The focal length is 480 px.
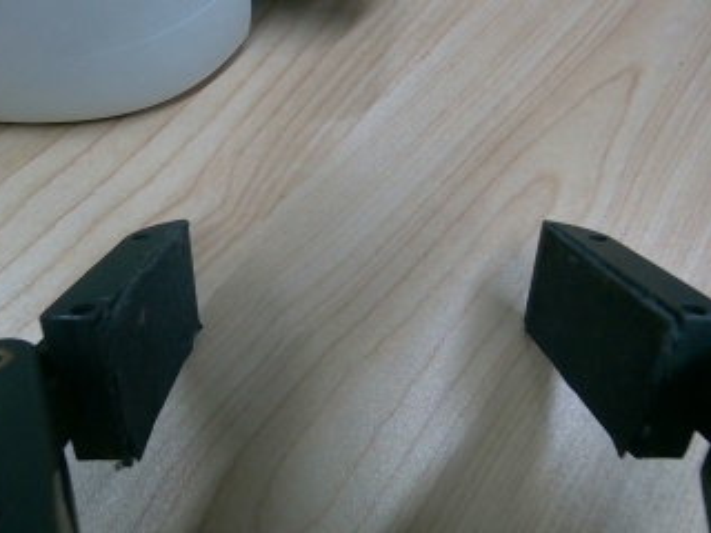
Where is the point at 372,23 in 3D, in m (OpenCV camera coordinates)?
(0.005, -0.073, 0.144)

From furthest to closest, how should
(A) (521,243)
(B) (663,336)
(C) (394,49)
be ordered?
(C) (394,49) > (A) (521,243) > (B) (663,336)

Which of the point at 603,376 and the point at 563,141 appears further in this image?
the point at 563,141

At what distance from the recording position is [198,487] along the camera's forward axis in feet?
0.293

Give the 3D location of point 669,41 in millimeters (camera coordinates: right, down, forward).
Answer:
(94, -67, 148)

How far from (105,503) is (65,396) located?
38 millimetres

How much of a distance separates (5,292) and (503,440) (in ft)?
0.366

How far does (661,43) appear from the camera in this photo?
0.148 m

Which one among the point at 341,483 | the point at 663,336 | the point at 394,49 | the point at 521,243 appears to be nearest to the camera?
the point at 663,336

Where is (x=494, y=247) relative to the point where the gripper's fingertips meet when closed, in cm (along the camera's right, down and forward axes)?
(2.8, -0.6, 0.3)

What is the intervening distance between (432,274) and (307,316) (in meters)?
0.030

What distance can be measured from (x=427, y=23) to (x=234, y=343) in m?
0.110

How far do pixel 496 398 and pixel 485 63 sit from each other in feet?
0.311

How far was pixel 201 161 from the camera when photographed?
0.396ft

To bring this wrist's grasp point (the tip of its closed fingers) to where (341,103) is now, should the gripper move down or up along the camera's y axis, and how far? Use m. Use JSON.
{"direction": "up", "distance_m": 0.046}

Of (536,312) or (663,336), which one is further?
(536,312)

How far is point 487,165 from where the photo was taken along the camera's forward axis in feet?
0.410

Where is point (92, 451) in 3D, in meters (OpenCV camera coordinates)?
(-0.037, 0.026, 0.066)

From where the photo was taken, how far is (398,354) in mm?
103

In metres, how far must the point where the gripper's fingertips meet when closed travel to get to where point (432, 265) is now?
0.014

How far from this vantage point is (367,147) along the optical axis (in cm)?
12.5

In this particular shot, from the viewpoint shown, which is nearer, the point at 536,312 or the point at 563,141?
the point at 536,312

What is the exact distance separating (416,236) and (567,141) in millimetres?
51

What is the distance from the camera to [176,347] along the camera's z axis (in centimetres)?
8.4

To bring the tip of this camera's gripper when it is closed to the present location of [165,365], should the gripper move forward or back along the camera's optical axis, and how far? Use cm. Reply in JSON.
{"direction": "back", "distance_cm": 3.4}

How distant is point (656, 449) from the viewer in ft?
0.226

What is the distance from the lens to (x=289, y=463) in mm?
92
